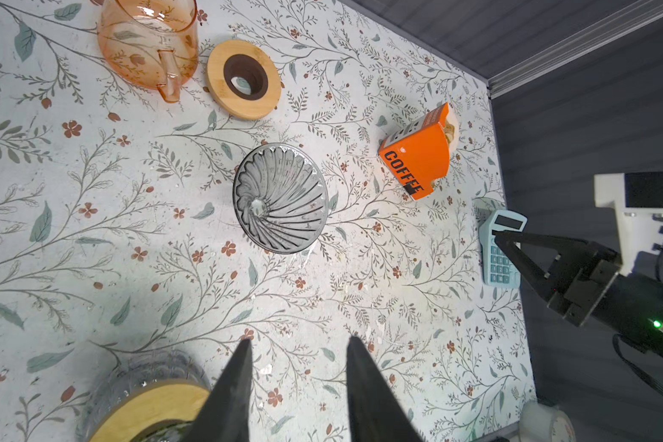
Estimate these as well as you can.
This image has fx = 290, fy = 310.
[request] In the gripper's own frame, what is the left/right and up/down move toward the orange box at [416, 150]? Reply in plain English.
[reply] To line the gripper up with the orange box at [416, 150] in its own frame, it should move 19.0 cm to the right and 6.2 cm down.
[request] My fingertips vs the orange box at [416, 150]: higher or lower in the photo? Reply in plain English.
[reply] The fingertips are lower in the photo.
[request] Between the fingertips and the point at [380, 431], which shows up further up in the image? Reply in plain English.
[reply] The fingertips are further up in the image.
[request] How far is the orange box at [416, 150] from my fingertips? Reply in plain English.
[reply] Right now, the orange box at [416, 150] is 41.9 cm from the gripper tips.
